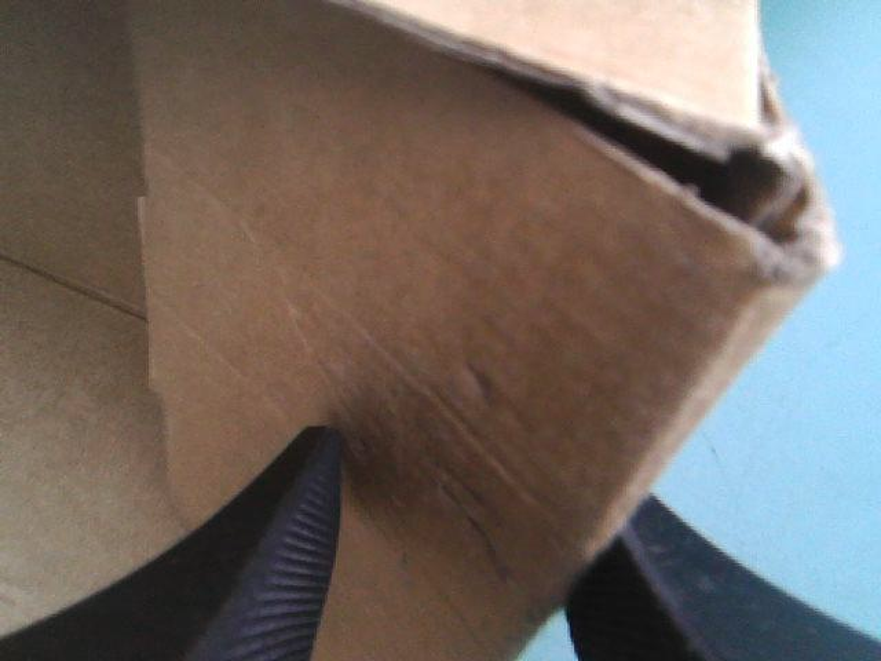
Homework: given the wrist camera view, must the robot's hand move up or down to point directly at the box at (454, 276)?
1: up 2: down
1
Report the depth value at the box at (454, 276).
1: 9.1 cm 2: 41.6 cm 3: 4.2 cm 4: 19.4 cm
1
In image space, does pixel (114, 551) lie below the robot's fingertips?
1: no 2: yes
2
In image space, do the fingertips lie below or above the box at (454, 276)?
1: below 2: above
1
